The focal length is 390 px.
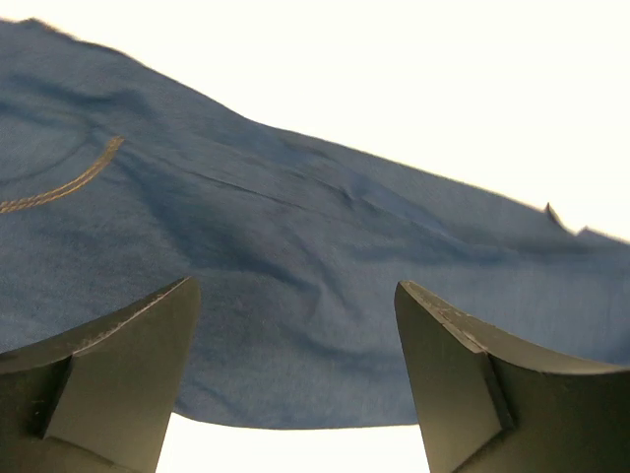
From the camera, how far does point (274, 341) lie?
0.299 m

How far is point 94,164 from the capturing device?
242mm

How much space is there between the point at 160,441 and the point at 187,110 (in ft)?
0.678

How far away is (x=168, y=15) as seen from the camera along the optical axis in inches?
9.60

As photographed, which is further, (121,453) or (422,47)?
(422,47)

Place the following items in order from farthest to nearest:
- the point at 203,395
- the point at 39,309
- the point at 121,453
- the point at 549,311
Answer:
the point at 549,311, the point at 203,395, the point at 39,309, the point at 121,453

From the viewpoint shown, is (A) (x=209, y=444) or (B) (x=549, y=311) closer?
(A) (x=209, y=444)

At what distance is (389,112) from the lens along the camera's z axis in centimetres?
30.0

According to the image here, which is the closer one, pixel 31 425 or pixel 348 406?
pixel 31 425

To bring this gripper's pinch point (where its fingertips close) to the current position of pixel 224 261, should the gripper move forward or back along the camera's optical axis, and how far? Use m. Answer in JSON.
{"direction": "forward", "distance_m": 0.126}

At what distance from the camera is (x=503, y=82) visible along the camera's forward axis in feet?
1.071

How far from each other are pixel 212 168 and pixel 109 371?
0.197 metres

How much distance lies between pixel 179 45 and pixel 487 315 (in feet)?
1.102

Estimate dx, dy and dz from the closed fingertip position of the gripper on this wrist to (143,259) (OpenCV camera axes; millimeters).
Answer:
(-107, -6, 109)

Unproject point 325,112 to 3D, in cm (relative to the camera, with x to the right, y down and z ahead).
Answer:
(1.1, -9.6, 28.5)

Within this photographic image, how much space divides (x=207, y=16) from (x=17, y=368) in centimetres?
25.3

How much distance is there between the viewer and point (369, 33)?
0.285 meters

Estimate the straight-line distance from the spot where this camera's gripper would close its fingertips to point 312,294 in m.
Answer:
0.152

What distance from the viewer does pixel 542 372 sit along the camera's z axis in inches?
2.26

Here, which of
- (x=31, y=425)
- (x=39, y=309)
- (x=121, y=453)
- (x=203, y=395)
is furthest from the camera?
(x=203, y=395)

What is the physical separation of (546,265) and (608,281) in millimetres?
87

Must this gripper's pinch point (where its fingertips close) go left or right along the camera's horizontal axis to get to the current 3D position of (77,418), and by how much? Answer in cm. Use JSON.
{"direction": "left", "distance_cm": 4.0}

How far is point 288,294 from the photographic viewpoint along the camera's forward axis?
29.4cm

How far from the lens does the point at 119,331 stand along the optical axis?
9.1cm

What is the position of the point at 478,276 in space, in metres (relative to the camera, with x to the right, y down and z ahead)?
(0.152, 0.030, 0.347)

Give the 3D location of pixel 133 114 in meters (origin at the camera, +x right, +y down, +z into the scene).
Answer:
(-0.114, -0.082, 0.244)

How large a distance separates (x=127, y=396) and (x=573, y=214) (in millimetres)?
415
